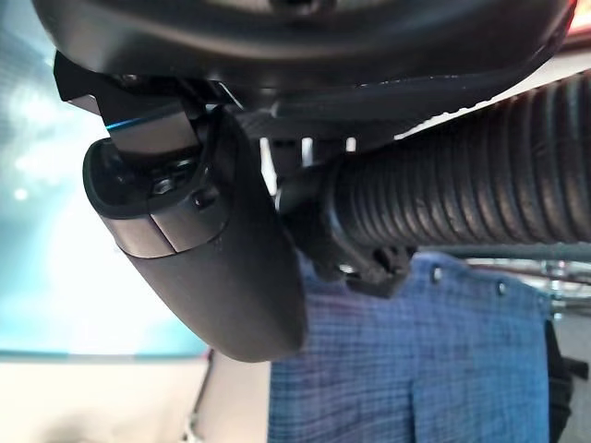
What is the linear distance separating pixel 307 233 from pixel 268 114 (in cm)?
3.7

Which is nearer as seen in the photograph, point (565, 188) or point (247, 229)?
point (565, 188)

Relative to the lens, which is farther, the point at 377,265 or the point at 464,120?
the point at 377,265

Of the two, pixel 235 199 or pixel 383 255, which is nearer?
pixel 235 199

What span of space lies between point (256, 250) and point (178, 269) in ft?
0.065

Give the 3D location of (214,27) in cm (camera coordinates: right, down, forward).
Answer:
(-1.2, -3.0, 4.1)

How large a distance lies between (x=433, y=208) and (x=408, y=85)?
0.027 metres

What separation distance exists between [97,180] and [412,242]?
0.250 feet

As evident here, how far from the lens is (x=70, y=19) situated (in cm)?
4.2

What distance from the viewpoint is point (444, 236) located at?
67 millimetres

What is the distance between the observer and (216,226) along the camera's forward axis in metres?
0.064

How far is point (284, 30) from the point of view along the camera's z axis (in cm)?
4.2

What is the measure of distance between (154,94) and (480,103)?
68 mm

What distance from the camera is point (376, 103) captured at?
0.198ft

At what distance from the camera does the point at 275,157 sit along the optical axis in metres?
0.105

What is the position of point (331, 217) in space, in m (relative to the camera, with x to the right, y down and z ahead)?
(0.011, -0.004, 0.082)

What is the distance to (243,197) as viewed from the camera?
68 mm

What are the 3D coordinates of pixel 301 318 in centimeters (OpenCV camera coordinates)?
(0.3, 3.1, 9.7)

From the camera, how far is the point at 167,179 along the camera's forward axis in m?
0.060

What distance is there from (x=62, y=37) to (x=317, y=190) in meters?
0.064

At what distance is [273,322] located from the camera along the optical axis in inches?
3.49
